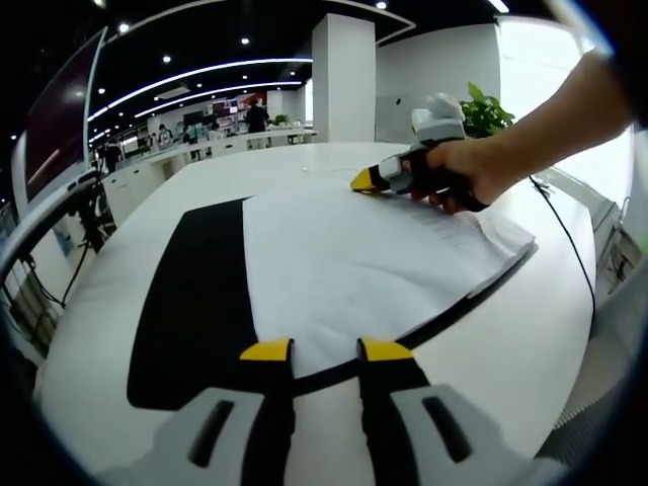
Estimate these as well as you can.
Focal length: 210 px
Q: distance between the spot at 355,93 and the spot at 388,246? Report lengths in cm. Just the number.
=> 295
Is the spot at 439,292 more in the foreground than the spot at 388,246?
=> Yes.
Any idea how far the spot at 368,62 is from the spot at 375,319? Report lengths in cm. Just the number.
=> 325
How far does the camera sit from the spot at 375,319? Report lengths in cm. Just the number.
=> 13
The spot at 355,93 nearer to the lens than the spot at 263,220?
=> No.
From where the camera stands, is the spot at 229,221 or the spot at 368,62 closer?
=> spot at 229,221
